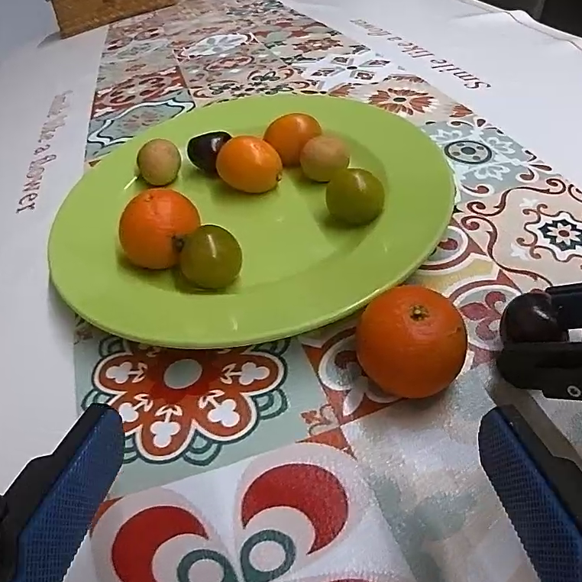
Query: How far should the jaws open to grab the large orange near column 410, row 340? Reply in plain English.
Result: Measured across, the large orange near column 410, row 340 comes to 3.9 cm.
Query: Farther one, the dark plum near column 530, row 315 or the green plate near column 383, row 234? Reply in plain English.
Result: Comparing how far the dark plum near column 530, row 315 and the green plate near column 383, row 234 are from the camera, the farther is the green plate.
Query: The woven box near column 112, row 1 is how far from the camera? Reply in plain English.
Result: The distance from the camera to the woven box near column 112, row 1 is 76.2 cm.
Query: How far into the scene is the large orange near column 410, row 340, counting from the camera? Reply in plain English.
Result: The large orange near column 410, row 340 is at a depth of 14.9 cm.
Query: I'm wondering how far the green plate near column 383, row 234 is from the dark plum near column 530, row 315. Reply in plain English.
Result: Between the dark plum near column 530, row 315 and the green plate near column 383, row 234, the distance is 7.8 cm.
